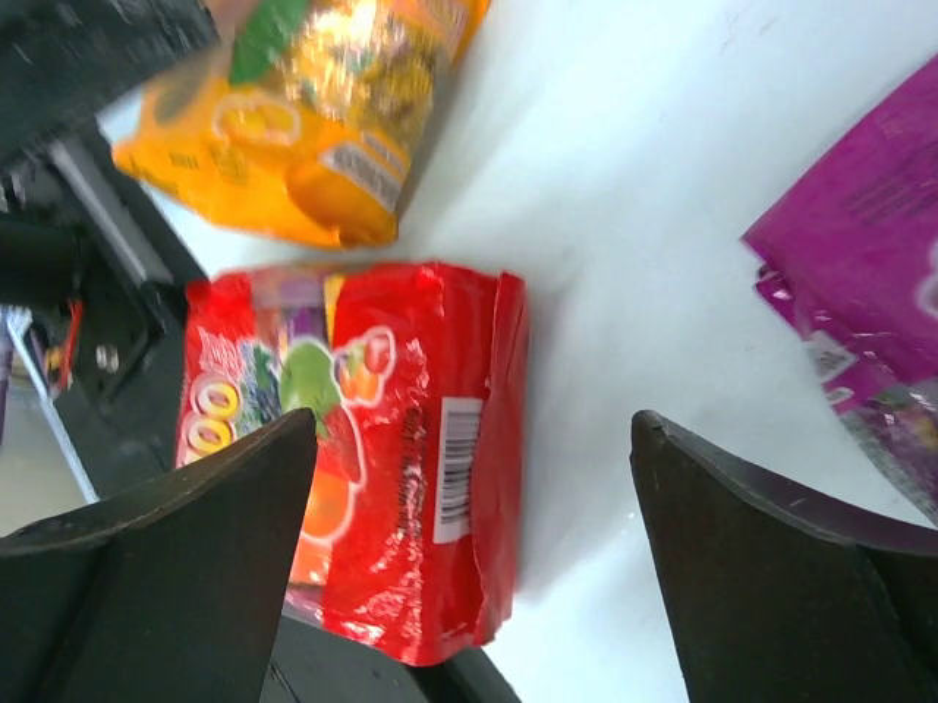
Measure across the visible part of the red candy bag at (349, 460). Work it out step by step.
Actual size ≈ 12.7 cm
Endpoints: (341, 634), (358, 273)
Size in the image = √((358 − 341)² + (634 − 273)²) = 361 px
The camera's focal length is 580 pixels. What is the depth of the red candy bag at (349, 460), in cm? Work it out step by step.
Depth = focal length × actual size ÷ size in the image = 580 × 12.7 ÷ 361 = 20.4 cm
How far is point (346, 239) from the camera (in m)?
0.256
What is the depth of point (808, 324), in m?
0.163
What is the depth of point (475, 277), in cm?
19.6
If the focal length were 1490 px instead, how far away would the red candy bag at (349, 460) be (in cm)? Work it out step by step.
Depth = focal length × actual size ÷ size in the image = 1490 × 12.7 ÷ 361 = 52.4 cm
